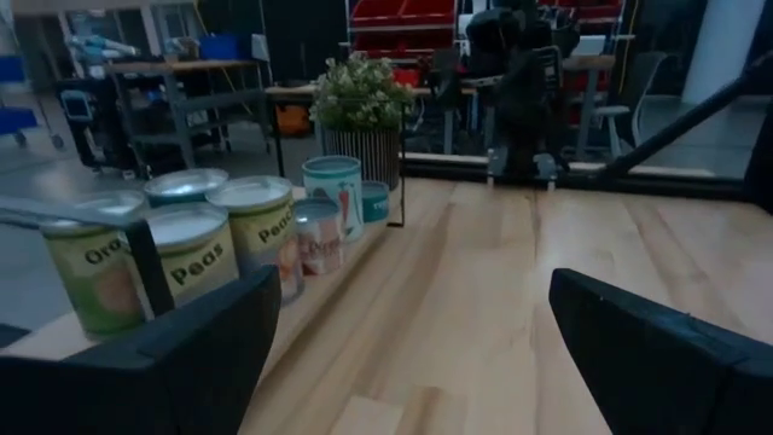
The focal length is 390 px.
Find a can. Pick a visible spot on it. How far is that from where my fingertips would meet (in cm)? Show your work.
Where the fingertips would meet: pixel (425, 290), depth ≈ 11.0 cm
Can: pixel (256, 197), depth ≈ 30.9 cm
Ahead = object depth − fingertip depth = 30.9 − 11.0 = 19.9 cm
Right of the fingertips ≈ -11.5 cm
Down from the fingertips ≈ -3.8 cm
Distance = √(ahead² + right² + down²) = √(19.9² + (-11.5)² + (-3.8)²) = 23.3 cm
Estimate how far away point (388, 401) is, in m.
0.301
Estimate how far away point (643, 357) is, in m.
0.076
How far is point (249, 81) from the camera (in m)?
3.827
